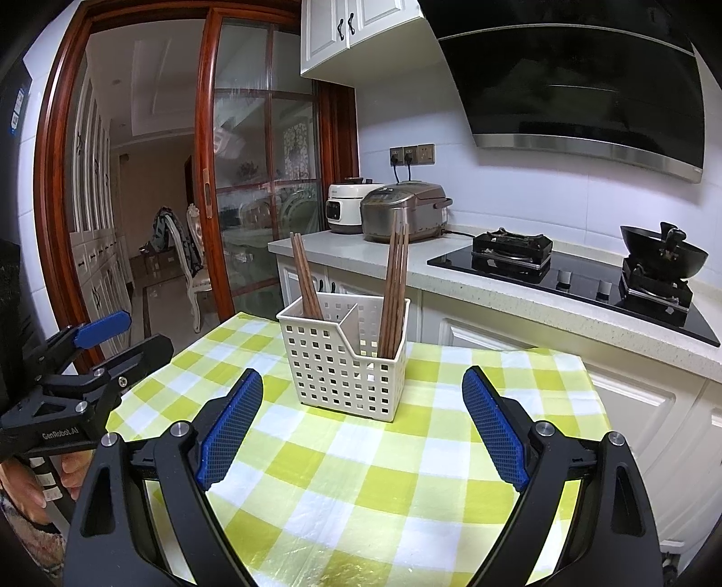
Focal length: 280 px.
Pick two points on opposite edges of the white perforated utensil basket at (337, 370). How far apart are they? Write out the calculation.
Actual span ~ 16.1 cm
Edge pixels: (336, 410), (344, 294)
Span in pixels = sqrt((344 - 336)**2 + (410 - 294)**2) = 116 px
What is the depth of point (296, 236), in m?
0.391
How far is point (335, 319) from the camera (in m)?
0.398
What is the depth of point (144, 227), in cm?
388.9
